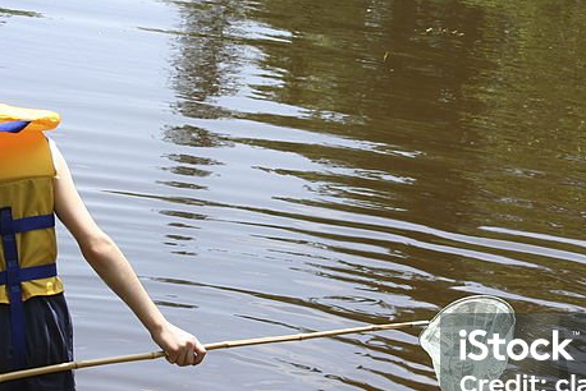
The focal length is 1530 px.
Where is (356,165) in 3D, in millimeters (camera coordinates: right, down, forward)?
(375, -178, 9078)

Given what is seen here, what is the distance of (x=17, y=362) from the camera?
469 centimetres

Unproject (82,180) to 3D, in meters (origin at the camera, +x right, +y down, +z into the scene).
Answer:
(-1.15, -0.08, 8.40)

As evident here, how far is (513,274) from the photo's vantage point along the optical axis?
296 inches

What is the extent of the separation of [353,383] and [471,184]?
2.81 meters

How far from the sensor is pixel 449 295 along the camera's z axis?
7.21m

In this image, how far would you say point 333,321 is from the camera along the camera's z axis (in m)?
6.84

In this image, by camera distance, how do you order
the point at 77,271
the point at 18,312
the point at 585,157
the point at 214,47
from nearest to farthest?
the point at 18,312, the point at 77,271, the point at 585,157, the point at 214,47

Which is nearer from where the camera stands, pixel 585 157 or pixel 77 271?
pixel 77 271

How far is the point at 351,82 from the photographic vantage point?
11.0 meters

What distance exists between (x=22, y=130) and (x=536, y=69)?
7715 millimetres

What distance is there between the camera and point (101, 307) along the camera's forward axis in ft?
22.3

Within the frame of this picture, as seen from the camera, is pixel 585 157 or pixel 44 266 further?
pixel 585 157

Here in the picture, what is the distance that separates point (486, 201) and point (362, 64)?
308cm

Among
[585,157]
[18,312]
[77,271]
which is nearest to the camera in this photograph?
[18,312]

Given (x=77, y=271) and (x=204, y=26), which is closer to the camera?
(x=77, y=271)

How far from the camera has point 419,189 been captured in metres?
8.73

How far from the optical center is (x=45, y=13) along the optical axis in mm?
12173

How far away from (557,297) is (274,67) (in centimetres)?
444

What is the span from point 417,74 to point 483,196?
281 centimetres

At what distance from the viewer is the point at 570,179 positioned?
9068 mm

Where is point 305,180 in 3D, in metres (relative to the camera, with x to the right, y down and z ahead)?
(0.07, -0.08, 8.74)

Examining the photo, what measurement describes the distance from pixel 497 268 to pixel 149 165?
7.43 ft
